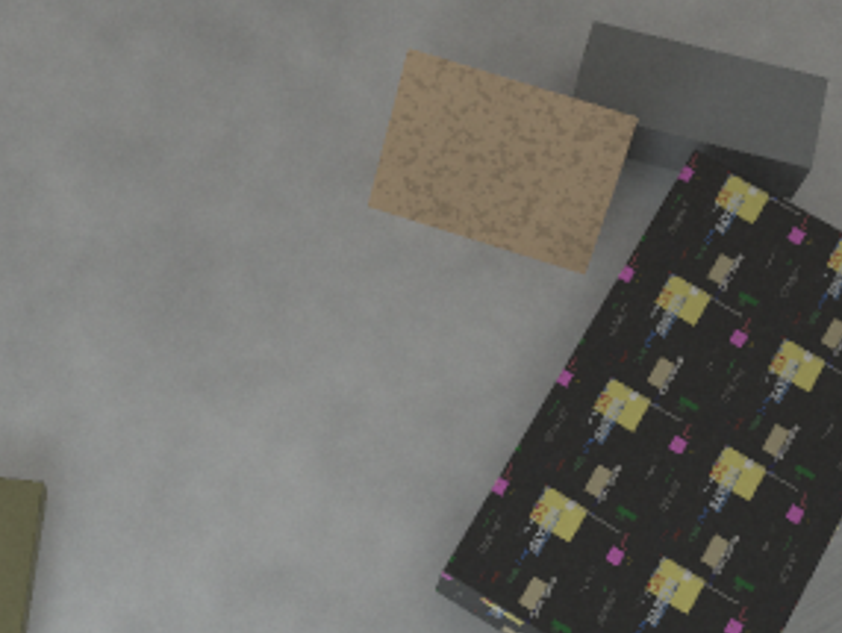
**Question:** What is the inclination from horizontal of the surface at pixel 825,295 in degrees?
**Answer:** 0

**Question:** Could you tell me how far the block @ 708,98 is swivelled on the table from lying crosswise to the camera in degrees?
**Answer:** 14

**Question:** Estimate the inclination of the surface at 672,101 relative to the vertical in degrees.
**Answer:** 90

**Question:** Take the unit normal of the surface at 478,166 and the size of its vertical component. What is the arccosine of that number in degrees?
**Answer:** 55

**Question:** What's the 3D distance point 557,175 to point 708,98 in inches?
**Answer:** 3.2

